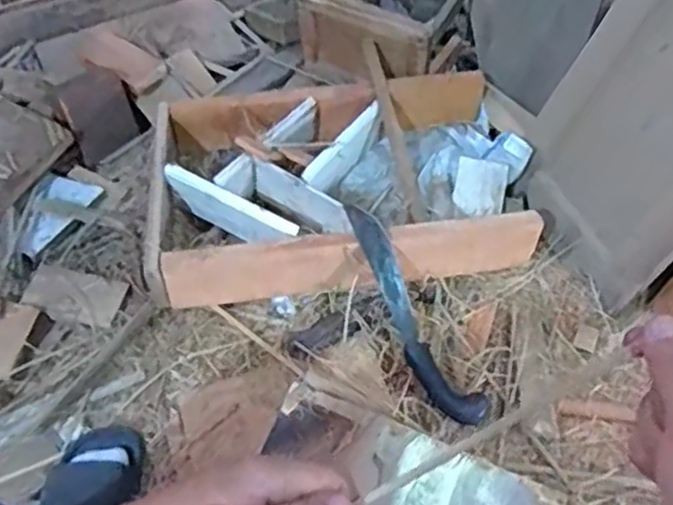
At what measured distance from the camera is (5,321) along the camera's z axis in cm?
105.4

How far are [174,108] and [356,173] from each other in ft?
1.137

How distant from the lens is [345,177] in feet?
4.089

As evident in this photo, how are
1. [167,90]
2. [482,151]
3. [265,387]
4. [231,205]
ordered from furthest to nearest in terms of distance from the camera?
[167,90] > [482,151] > [231,205] > [265,387]

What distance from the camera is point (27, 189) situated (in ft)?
3.938

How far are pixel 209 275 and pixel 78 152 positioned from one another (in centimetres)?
46.9

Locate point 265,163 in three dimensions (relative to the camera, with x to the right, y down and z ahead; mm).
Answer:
(-119, -149, 1144)

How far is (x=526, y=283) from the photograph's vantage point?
109.0 cm

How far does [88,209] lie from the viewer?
49.17 inches

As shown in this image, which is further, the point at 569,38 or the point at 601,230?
the point at 569,38

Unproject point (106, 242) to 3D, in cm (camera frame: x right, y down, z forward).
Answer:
(-40.5, -1.7, 120.1)

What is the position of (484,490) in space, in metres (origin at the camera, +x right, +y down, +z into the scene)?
(0.153, 0.246, 0.705)

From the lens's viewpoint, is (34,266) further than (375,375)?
Yes

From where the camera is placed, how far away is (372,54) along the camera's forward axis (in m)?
1.246

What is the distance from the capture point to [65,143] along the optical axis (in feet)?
4.055

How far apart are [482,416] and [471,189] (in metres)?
0.419

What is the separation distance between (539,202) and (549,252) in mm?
103

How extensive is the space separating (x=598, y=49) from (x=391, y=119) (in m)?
0.367

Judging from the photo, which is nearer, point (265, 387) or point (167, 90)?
point (265, 387)

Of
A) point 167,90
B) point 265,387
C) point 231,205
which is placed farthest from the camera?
point 167,90

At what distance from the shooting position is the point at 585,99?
3.622ft

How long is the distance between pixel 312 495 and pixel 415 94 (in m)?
1.075

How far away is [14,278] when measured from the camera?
1.097m
